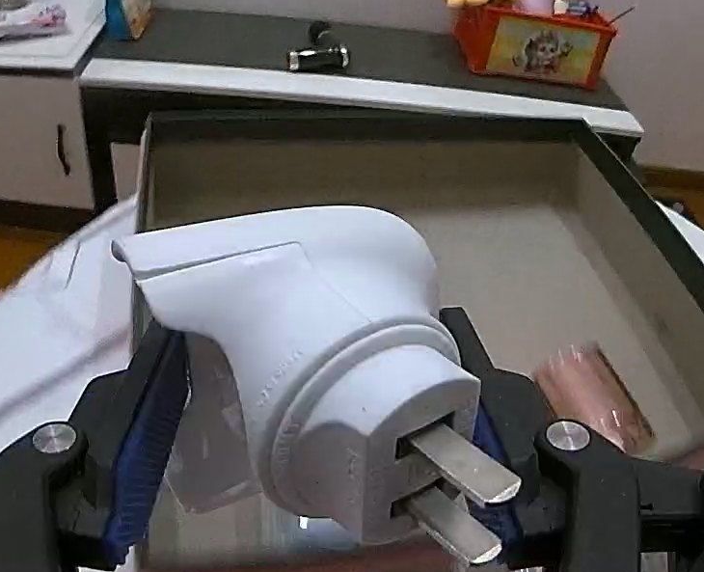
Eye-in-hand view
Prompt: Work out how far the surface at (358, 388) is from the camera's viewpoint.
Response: about 3 inches

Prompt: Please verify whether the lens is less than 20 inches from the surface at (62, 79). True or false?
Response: false

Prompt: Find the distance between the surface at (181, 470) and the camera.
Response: about 4 inches

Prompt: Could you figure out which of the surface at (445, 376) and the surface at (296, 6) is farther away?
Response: the surface at (296, 6)

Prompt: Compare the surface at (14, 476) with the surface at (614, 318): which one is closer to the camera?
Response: the surface at (14, 476)

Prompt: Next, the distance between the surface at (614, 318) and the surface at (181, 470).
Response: about 11 inches

